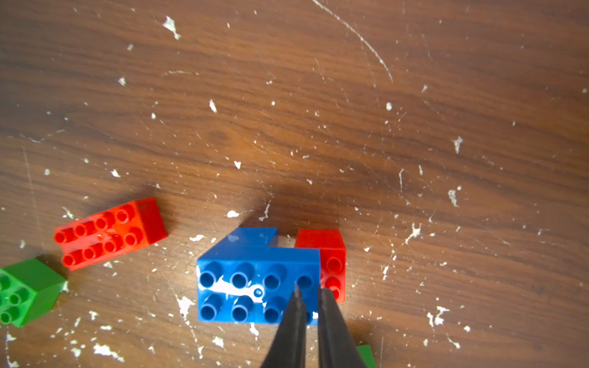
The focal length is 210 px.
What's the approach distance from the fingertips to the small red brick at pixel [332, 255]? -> It's 0.03 metres.
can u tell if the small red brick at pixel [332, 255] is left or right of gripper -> For the small red brick at pixel [332, 255], it's right.
